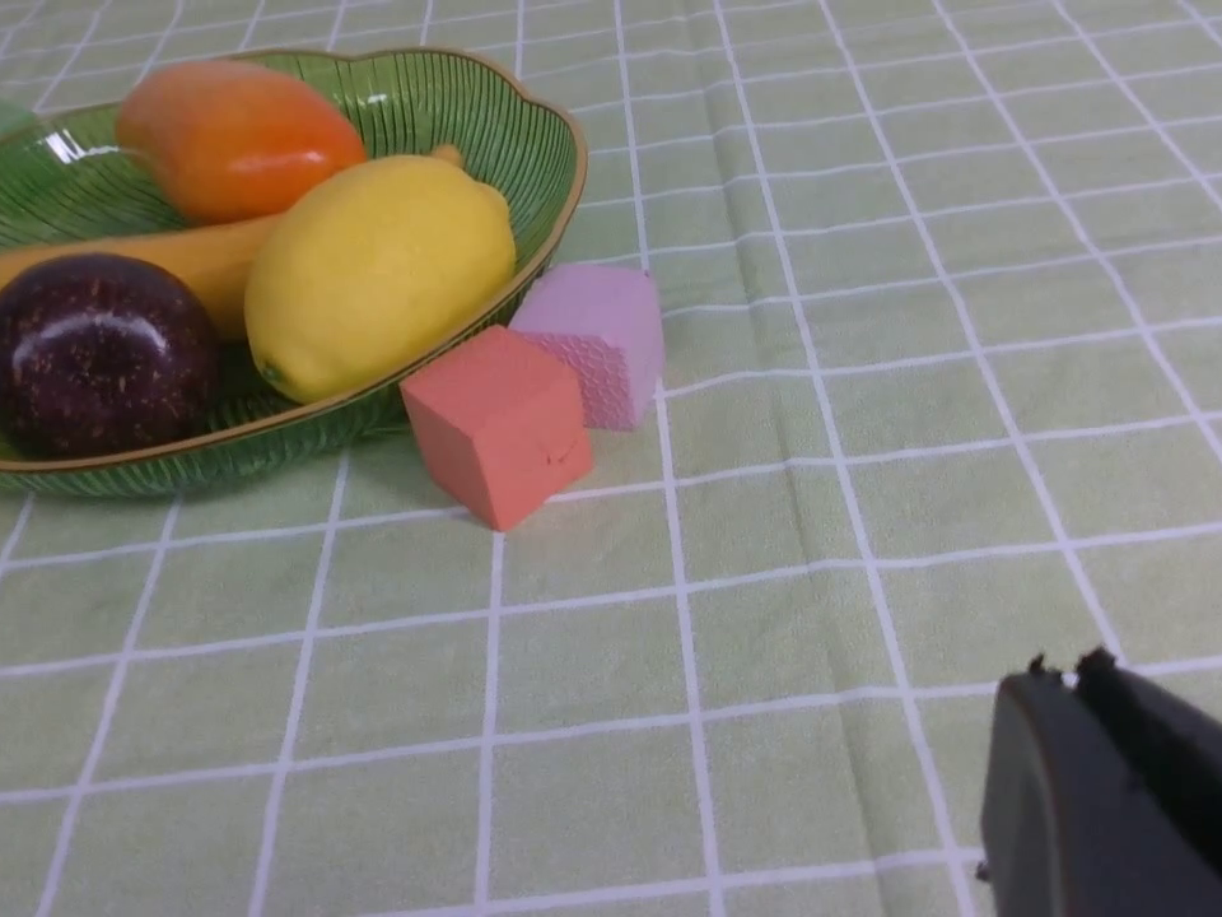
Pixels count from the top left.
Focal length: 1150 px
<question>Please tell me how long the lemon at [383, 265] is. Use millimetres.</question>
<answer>86 millimetres</answer>
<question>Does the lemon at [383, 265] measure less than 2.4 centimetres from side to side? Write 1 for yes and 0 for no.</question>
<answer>0</answer>
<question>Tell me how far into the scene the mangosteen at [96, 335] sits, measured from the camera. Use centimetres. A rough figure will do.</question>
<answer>31 centimetres</answer>
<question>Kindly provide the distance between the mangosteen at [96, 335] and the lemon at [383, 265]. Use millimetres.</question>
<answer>77 millimetres</answer>
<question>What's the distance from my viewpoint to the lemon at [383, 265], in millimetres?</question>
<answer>315 millimetres</answer>
